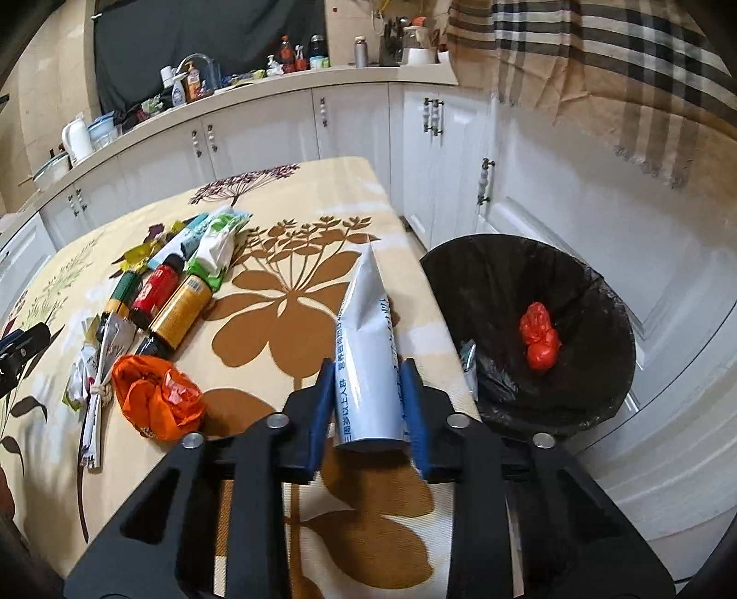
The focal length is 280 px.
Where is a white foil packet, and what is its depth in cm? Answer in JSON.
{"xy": [369, 423], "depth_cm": 9.2}
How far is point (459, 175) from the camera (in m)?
0.705
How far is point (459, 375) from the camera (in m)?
0.131
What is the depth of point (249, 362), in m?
0.143
